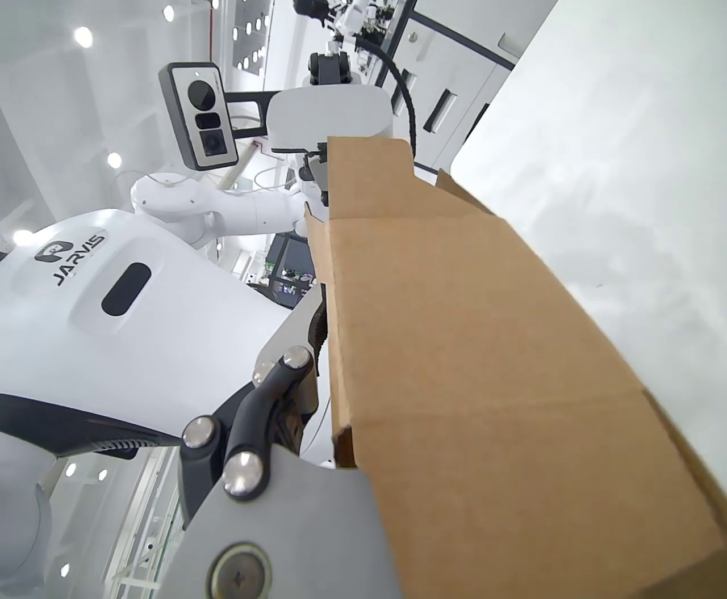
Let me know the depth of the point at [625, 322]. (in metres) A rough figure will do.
0.24 metres
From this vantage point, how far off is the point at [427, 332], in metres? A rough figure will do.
0.08 metres
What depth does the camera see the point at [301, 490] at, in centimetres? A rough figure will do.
6 centimetres
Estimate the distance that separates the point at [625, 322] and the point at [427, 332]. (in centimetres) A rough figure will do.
28 centimetres
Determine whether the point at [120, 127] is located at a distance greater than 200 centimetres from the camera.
yep
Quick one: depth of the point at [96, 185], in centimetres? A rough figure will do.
336 centimetres
